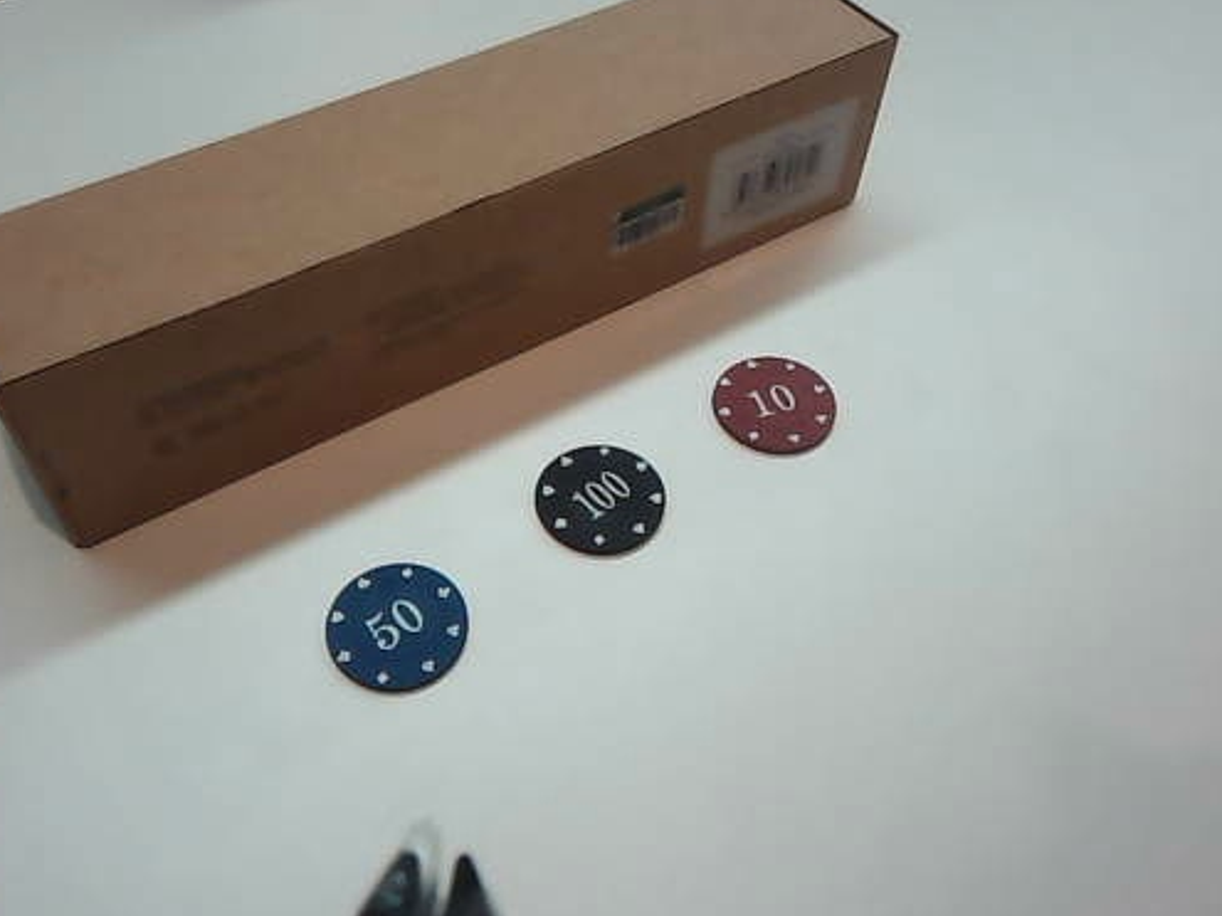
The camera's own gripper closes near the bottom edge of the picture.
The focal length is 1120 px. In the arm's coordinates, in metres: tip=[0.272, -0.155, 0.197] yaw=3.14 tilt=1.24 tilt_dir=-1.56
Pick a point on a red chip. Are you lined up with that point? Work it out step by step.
Red chip: at (771, 403)
Where the gripper would land if lowered vertically: below the image
Gap right in the image ≈ 0.073 m
Gap up in the image ≈ 0.212 m
Image right, in the arm's axes = (cos(yaw), sin(yaw)) = (cos(3.14), sin(3.14)) = (-1.000, 0.002)
Image up, in the arm's axes = (-sin(yaw), cos(yaw)) = (-0.002, -1.000)
Move = gap right * image right + gap up * image up = 0.073 * (-1.000, 0.002) + 0.212 * (-0.002, -1.000) = (-0.073, -0.212) m
Goal = tip + move = (0.272, -0.155) + (-0.073, -0.212) = (0.199, -0.367) m
Length of the move = sqrt((-0.073)^2 + (-0.212)^2) = 0.224 m
Lined up (within 0.02 m)? 0.224 >= 0.02, so no
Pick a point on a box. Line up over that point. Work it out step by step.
Box: at (398, 228)
Where the gripper would land if lowered vertically: below the image
Gap right in the image ≈ -0.035 m
Gap up in the image ≈ 0.211 m
Image right, in the arm's axes = (cos(yaw), sin(yaw)) = (cos(3.14), sin(3.14)) = (-1.000, 0.002)
Image up, in the arm's axes = (-sin(yaw), cos(yaw)) = (-0.002, -1.000)
Move = gap right * image right + gap up * image up = -0.035 * (-1.000, 0.002) + 0.211 * (-0.002, -1.000) = (0.035, -0.211) m
Goal = tip + move = (0.272, -0.155) + (0.035, -0.211) = (0.307, -0.366) m
Length of the move = sqrt(0.035^2 + (-0.211)^2) = 0.214 m
Lined up already (within 0.02 m)? 0.214 >= 0.02, so no
